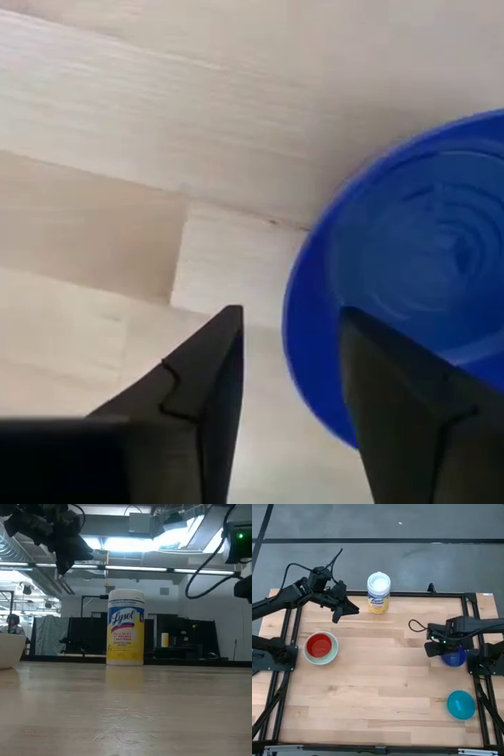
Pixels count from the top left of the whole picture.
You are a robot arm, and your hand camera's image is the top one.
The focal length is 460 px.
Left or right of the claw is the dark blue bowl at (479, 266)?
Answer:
Should be right.
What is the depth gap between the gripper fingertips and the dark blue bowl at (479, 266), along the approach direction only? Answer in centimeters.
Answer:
Around 5.5cm to go.
